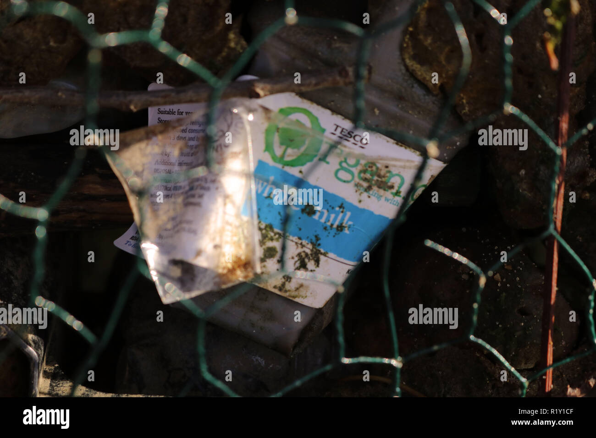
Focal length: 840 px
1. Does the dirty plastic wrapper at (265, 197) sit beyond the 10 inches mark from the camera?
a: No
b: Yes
b
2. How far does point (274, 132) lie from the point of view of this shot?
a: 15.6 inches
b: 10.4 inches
a
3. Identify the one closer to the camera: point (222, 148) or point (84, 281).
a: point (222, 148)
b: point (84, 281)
a
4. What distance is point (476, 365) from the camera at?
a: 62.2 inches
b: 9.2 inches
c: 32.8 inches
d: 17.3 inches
d
